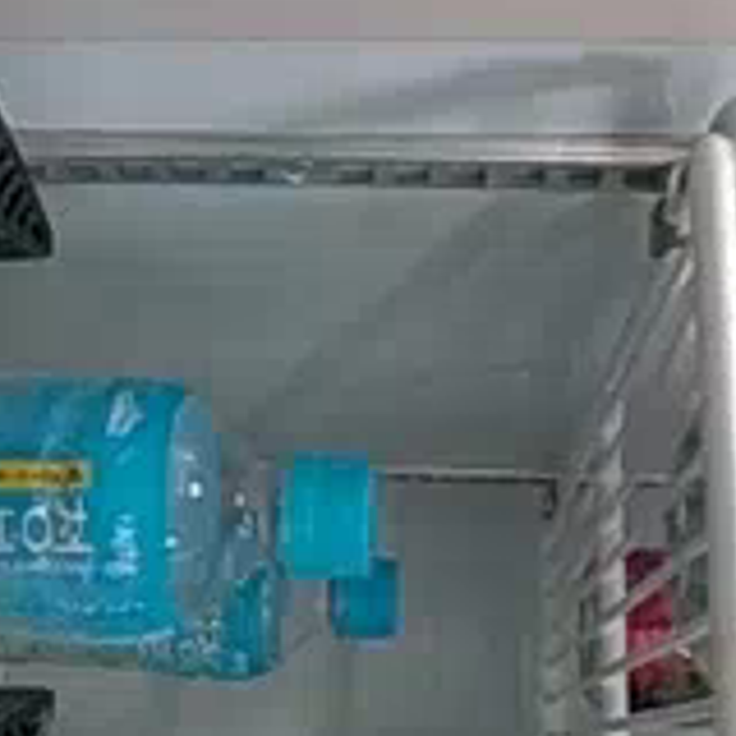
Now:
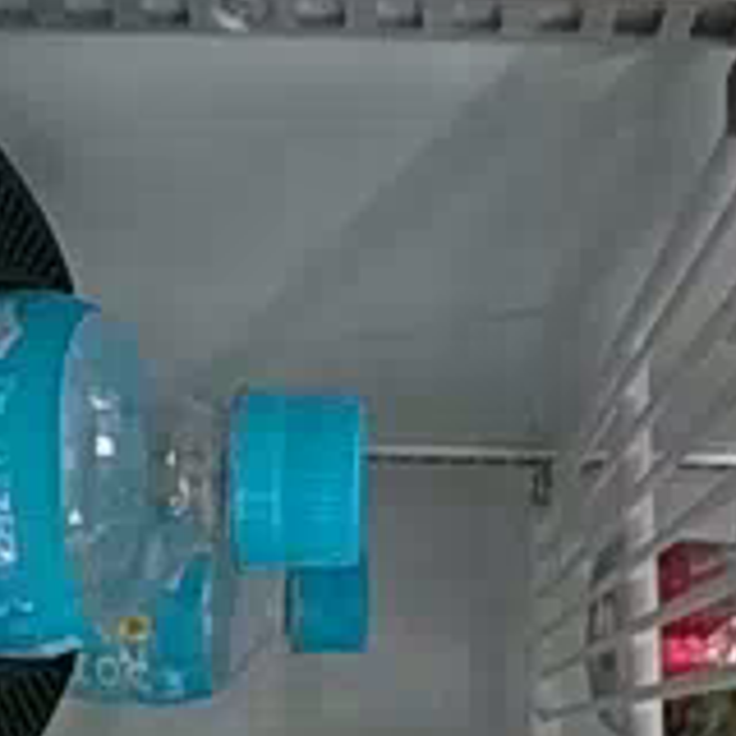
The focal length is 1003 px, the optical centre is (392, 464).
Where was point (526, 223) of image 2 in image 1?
[517, 301]
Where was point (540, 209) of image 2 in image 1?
[527, 291]
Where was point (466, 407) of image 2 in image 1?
[482, 435]
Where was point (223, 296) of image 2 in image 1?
[279, 352]
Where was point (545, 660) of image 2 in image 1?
[550, 650]
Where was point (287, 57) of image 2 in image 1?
[332, 198]
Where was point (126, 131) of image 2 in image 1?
[211, 242]
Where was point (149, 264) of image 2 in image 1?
[222, 329]
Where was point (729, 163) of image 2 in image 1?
[655, 274]
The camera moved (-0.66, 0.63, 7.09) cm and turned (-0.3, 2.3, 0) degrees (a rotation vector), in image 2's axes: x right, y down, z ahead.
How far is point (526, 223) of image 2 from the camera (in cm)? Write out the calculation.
Same point in image 1: (517, 301)
Lens distortion: small
Corrected for the turn = (517, 301) rotated by (0.3, -2.3, 0) degrees = (476, 296)
Disparity in y = 296 - 223 = 73 px
Pixels from centre = 296 - 464 = -168 px
Depth = (focal length * move down - pixels from centre * move ahead) / disparity = (1003 * 0.63 - (-168) * 7.09) / 73 = (631.89 - (-1191.12)) / 73 = 1823.01 / 73 = 25.0 cm
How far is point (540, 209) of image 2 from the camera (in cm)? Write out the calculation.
Same point in image 1: (527, 291)
Lens distortion: small
Corrected for the turn = (527, 291) rotated by (0.3, -2.3, 0) degrees = (486, 286)
Disparity in y = 286 - 209 = 77 px
Pixels from centre = 286 - 464 = -178 px
Depth = (focal length * move down - pixels from centre * move ahead) / disparity = (1003 * 0.63 - (-178) * 7.09) / 77 = (631.89 - (-1262.02)) / 77 = 1893.91 / 77 = 24.6 cm
